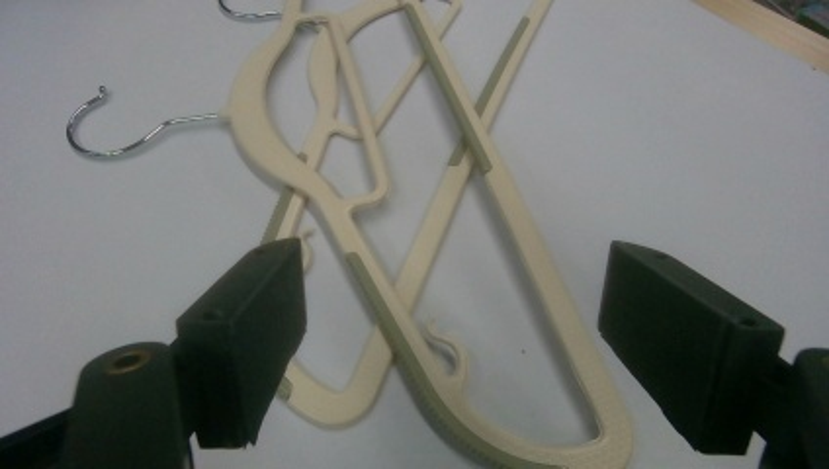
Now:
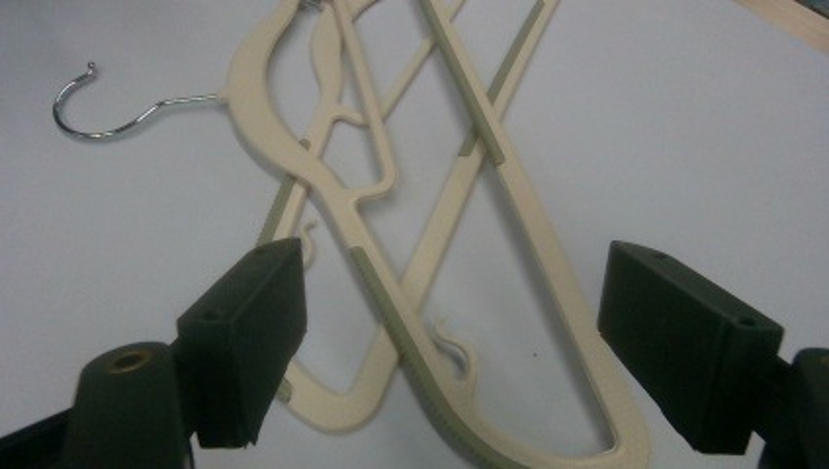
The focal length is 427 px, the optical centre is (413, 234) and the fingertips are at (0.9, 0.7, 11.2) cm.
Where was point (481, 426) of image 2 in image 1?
[472, 419]
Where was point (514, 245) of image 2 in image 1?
[502, 248]
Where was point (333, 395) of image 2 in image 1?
[330, 392]
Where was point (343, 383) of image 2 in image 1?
[340, 381]
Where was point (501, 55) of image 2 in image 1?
[488, 70]
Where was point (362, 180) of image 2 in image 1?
[357, 190]
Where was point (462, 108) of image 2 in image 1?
[451, 120]
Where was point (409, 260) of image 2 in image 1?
[402, 264]
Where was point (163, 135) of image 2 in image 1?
[168, 153]
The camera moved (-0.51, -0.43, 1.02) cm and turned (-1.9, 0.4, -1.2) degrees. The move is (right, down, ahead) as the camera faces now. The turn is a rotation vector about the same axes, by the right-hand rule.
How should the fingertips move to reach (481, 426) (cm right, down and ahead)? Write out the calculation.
In image 1: (472, 419)
Lens distortion: small
With the camera's turn undone = (472, 419) rotated by (1.9, -0.4, 1.2) degrees = (464, 403)
Disparity in y = 403 - 426 = -23 px
Pixels from centre = 403 - 234 = 169 px
Depth = (focal length * move down - pixels from centre * move ahead) / disparity = (427 * (-0.43) - 169 * 1.02) / (-23) = (-183.61 - 172.38) / (-23) = -355.99 / (-23) = 15.5 cm
Right of the camera = (x - centre x) * depth / focal length = (481 - 413) * 15.5 / 427 = 2.5 cm
Down from the camera = (y - centre y) * depth / focal length = (426 - 234) * 15.5 / 427 = 7.0 cm
Offset = (right, down, depth) - fingertips = (2.5, 7.0, 15.5) - (0.9, 0.7, 11.2) = (1.6, 6.3, 4.3) cm
Between the fingers? no
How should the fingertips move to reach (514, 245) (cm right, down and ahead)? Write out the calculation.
In image 1: (502, 248)
Lens distortion: small
With the camera's turn undone = (502, 248) rotated by (1.9, -0.4, 1.2) degrees = (499, 236)
Disparity in x = 499 - 514 = -15 px
Pixels from centre = 499 - 413 = 86 px
Depth = (focal length * move right - pixels from centre * move ahead) / disparity = (427 * (-0.51) - 86 * 1.02) / (-15) = (-217.77 - 87.72) / (-15) = -305.49 / (-15) = 20.4 cm
Right of the camera = (x - centre x) * depth / focal length = (514 - 413) * 20.4 / 427 = 4.8 cm
Down from the camera = (y - centre y) * depth / focal length = (245 - 234) * 20.4 / 427 = 0.5 cm
Offset = (right, down, depth) - fingertips = (4.8, 0.5, 20.4) - (0.9, 0.7, 11.2) = (3.9, -0.2, 9.2) cm
Between the fingers? no
